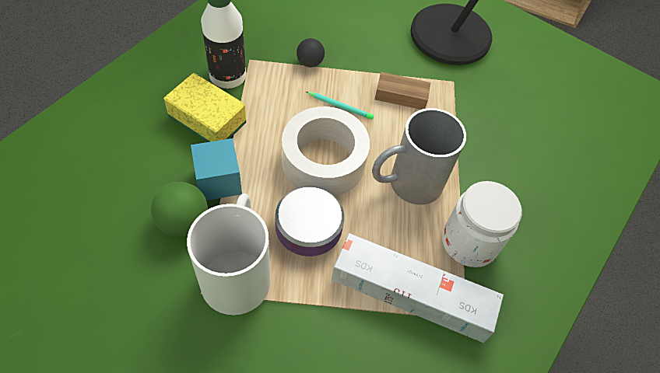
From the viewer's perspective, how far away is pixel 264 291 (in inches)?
25.59

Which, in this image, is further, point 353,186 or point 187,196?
point 353,186

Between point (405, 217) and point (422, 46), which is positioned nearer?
point (405, 217)

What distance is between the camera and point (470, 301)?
0.64 meters

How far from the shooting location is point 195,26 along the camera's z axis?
0.90 metres

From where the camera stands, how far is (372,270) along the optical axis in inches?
25.76

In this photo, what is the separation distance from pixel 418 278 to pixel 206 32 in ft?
1.38

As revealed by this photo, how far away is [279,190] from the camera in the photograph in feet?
2.46

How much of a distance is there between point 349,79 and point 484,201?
1.030 feet

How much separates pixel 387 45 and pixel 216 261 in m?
0.45

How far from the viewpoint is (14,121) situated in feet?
5.39

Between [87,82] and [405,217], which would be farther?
[87,82]

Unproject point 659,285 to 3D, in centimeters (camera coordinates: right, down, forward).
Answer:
(88.0, 26.5, 151.6)

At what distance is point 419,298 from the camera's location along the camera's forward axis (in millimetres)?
641

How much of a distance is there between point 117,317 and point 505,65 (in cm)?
67.5

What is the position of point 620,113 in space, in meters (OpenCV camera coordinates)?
(0.445, -0.113, 0.870)

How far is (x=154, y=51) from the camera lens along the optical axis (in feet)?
2.84
